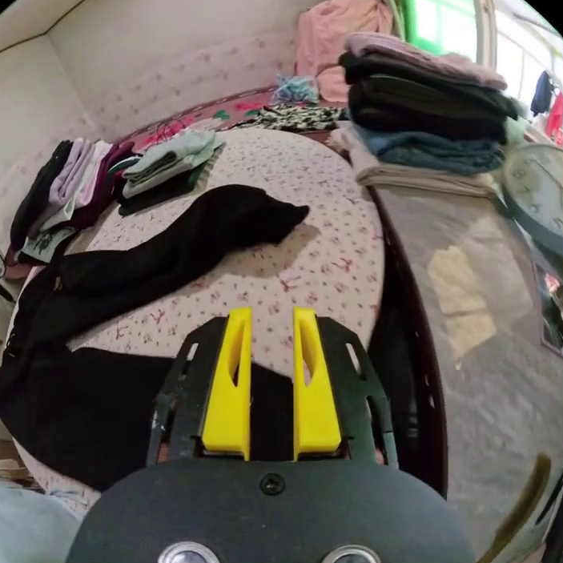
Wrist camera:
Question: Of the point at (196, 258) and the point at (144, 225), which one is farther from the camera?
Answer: The point at (144, 225)

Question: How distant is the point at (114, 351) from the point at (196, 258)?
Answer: 22.5 centimeters

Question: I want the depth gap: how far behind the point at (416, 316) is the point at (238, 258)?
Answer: 10.4 centimeters

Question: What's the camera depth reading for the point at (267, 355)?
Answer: 27.8 centimeters

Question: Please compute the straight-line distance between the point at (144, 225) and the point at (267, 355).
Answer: 47.7 centimeters

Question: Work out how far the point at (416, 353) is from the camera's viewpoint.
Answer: 26.8 centimeters

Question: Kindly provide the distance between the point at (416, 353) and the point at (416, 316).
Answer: 5.1 centimeters

